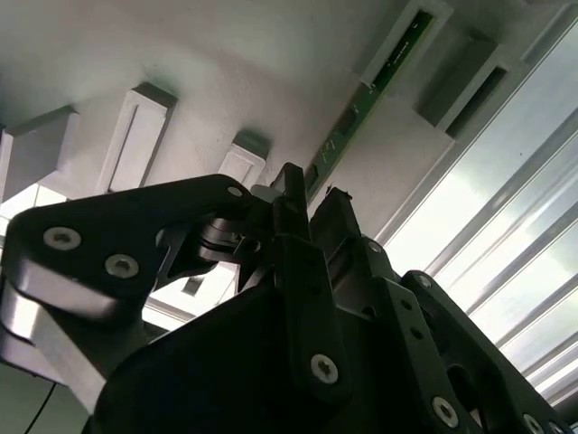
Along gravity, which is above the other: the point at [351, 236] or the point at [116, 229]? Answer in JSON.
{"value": "point at [116, 229]"}

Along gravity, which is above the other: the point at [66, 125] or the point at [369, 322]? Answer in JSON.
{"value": "point at [369, 322]"}

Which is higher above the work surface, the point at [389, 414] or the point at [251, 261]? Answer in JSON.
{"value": "point at [389, 414]"}

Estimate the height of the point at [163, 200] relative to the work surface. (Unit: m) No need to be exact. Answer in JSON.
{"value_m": 0.08}

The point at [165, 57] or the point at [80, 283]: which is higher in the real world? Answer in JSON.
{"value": "point at [80, 283]"}

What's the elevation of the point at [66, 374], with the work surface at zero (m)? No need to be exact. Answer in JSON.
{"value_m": 0.12}

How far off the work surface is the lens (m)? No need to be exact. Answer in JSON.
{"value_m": 0.16}

